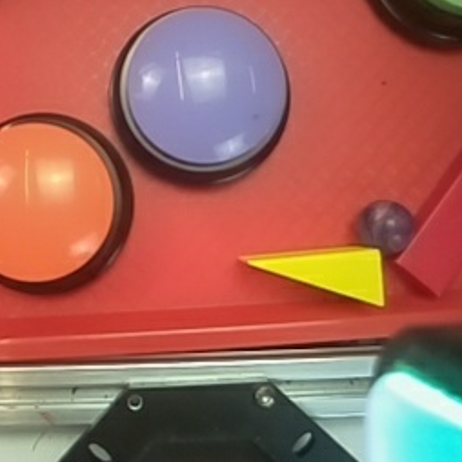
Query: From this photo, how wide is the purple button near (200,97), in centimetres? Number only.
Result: 8.0
